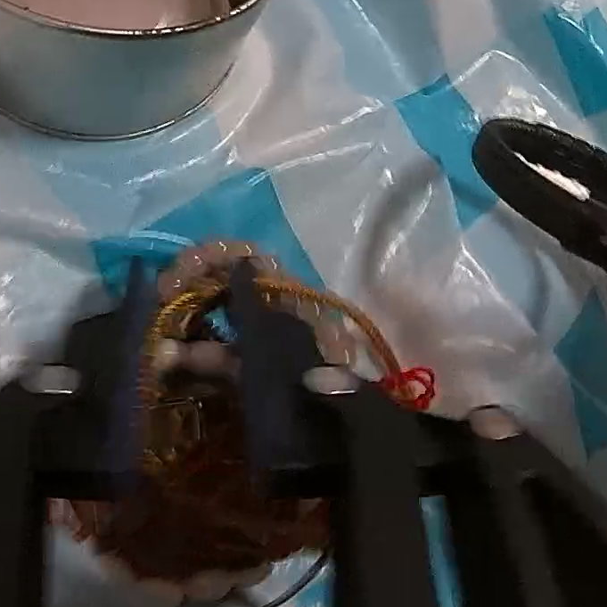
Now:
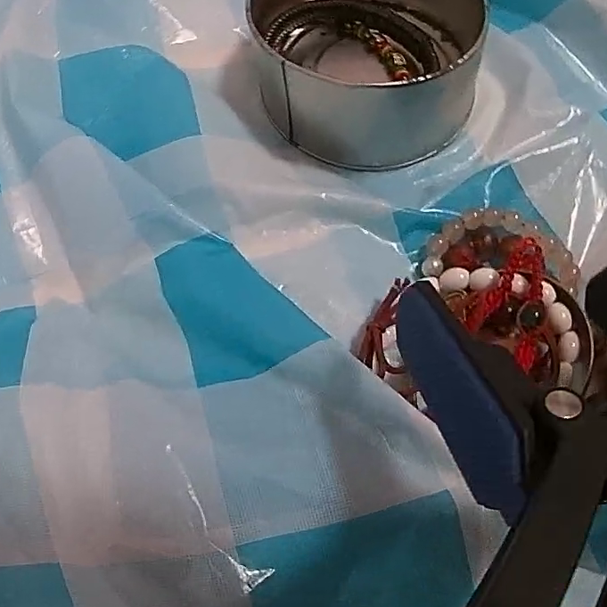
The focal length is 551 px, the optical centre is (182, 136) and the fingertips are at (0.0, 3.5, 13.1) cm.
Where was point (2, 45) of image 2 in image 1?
out of view
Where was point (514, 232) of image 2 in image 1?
[261, 279]
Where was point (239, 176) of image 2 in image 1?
out of view
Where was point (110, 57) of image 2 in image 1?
out of view
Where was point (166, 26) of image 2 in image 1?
out of view
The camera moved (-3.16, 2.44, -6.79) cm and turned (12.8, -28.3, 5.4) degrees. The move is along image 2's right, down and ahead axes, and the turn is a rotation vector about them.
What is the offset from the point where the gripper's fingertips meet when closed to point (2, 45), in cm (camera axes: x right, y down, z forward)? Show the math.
Match in image 1: out of view, so can't triangulate
Depth by eye ≈ 24.1 cm
Right of the camera ≈ -8.3 cm
Down from the camera ≈ -4.2 cm
From the fingertips = (right, down, depth) - fingertips = (-8.3, -4.2, 24.1) - (0.0, 3.5, 13.1) = (-8.3, -7.7, 11.0) cm
Between the fingers? no
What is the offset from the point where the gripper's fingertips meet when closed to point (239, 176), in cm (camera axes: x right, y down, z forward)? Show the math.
Match in image 1: out of view, so can't triangulate
Depth by eye ≈ 20.2 cm
Right of the camera = (x - centre x) · depth / focal length = (239 - 182) · 20.2 / 551 = 2.1 cm
Down from the camera = (y - centre y) · depth / focal length = (176 - 136) · 20.2 / 551 = 1.5 cm
From the fingertips = (right, down, depth) - fingertips = (2.1, 1.5, 20.2) - (0.0, 3.5, 13.1) = (2.1, -2.0, 7.1) cm
Between the fingers? no
